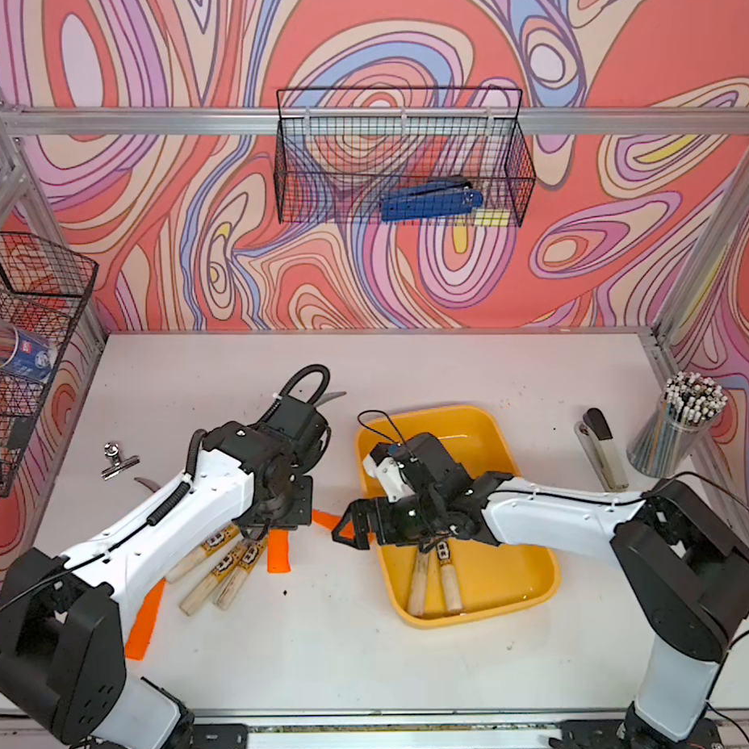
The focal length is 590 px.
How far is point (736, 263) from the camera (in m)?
1.045
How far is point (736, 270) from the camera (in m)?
1.044
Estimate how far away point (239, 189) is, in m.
1.023
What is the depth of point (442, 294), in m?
1.204
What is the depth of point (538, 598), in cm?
82.0
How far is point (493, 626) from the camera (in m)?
0.842
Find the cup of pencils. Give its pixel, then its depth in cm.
(689, 402), 88.1 cm
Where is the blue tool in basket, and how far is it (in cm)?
(460, 195), 88.1 cm
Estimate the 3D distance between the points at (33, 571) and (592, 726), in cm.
70.0
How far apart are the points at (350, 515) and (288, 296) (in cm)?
54.2
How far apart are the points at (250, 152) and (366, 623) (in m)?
0.764
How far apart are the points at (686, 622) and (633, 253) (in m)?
0.832
